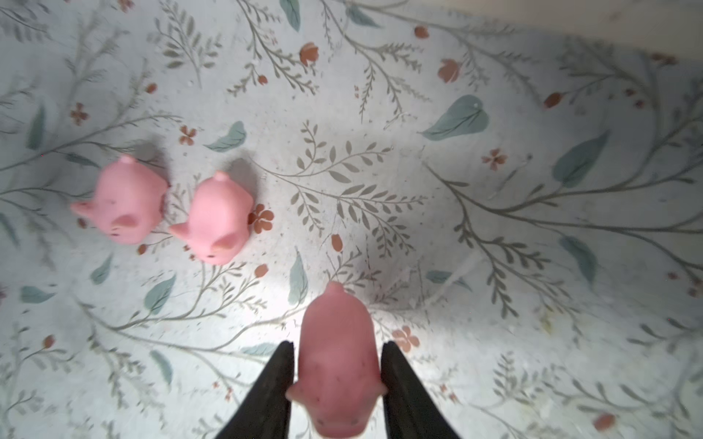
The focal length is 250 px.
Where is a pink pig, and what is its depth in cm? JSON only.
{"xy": [338, 387], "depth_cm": 7.8}
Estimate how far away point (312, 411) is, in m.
0.077
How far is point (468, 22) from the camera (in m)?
0.128
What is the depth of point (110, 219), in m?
0.134
